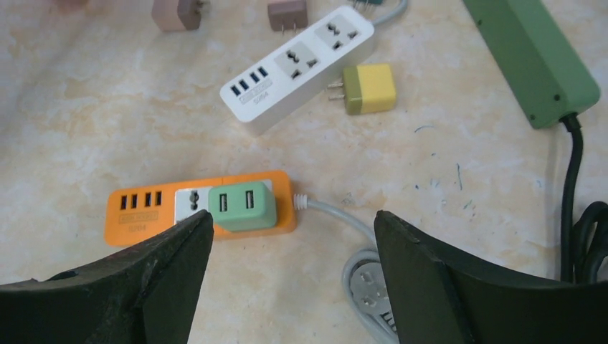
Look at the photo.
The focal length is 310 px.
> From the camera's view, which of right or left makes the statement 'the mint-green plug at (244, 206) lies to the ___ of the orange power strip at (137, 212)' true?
Right
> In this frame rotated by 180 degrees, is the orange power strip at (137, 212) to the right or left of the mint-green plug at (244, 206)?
Right
